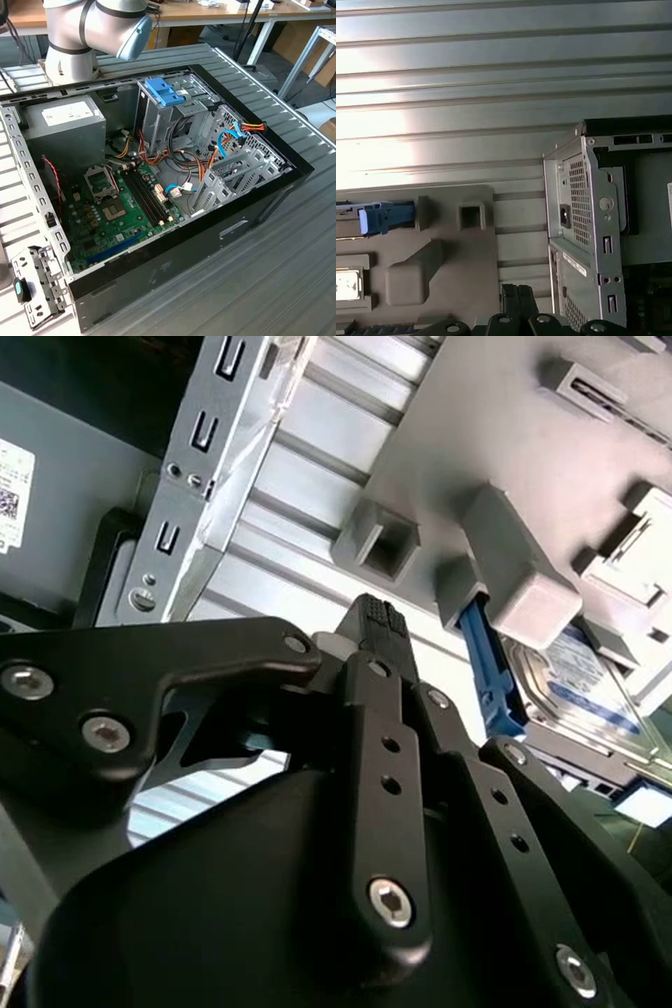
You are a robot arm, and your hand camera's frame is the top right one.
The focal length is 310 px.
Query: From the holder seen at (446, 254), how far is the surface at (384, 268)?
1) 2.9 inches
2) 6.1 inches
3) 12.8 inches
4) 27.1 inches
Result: 1) 2.9 inches
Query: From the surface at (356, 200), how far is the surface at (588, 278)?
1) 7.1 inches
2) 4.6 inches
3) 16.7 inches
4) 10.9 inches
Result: 4) 10.9 inches
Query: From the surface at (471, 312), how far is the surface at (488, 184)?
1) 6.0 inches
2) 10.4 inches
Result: 1) 6.0 inches
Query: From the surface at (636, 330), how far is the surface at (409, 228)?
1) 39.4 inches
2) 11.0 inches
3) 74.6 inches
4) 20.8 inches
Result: 2) 11.0 inches
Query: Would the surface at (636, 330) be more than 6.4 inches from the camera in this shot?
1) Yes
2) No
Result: 1) Yes
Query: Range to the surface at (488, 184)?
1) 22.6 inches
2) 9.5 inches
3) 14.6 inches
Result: 3) 14.6 inches
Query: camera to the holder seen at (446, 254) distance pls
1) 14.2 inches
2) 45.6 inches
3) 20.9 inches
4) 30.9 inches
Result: 1) 14.2 inches
